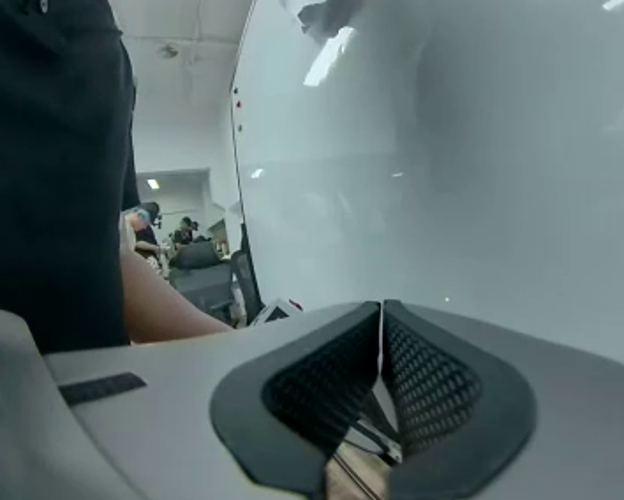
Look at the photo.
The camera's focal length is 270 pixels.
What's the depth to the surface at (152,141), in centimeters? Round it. 311
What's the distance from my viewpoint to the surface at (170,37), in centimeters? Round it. 190
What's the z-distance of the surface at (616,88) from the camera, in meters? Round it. 0.05
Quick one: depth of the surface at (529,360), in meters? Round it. 0.06
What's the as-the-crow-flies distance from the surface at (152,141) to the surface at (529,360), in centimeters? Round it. 392
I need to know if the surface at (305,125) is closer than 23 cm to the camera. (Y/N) N.
